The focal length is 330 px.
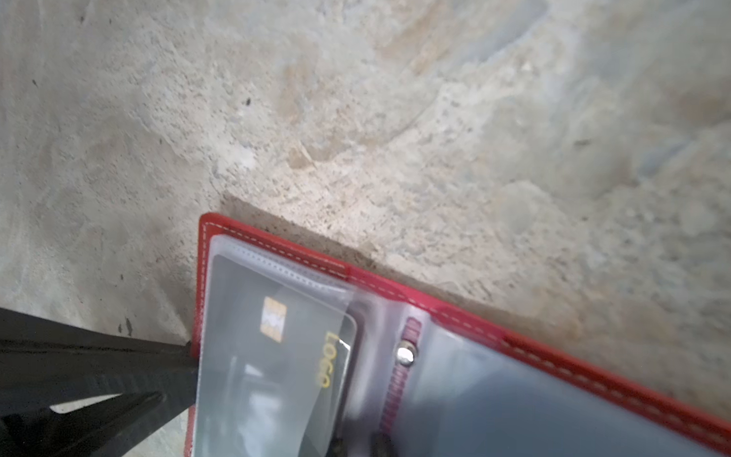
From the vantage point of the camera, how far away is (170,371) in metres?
0.112

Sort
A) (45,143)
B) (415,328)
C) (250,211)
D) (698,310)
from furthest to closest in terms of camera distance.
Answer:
(45,143) → (250,211) → (415,328) → (698,310)

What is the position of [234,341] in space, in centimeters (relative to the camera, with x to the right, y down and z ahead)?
(-4.8, 3.9, 11.6)

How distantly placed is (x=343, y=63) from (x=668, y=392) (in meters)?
0.104

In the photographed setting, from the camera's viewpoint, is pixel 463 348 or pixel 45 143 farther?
pixel 45 143

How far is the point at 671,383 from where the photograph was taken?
65 millimetres

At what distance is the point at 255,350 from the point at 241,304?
16 mm

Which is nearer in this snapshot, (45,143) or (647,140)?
(647,140)

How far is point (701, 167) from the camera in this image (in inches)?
2.49

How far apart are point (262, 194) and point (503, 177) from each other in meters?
0.075

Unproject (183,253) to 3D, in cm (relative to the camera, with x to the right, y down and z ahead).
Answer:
(-7.5, 1.0, 13.4)

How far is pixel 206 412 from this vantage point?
124 millimetres

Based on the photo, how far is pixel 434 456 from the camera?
0.271ft

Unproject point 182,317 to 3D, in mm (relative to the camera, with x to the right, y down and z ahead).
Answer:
(-78, 36, 137)

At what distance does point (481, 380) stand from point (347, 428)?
44 millimetres

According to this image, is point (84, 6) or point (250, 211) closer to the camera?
point (250, 211)

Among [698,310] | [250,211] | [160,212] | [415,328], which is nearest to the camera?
[698,310]

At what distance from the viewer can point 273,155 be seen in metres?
0.110

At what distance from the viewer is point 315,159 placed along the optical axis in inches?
4.03

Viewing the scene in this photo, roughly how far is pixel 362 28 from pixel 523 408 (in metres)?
0.098

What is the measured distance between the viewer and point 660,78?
66 mm

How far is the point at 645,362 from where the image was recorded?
0.218 feet

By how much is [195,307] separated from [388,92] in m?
0.104
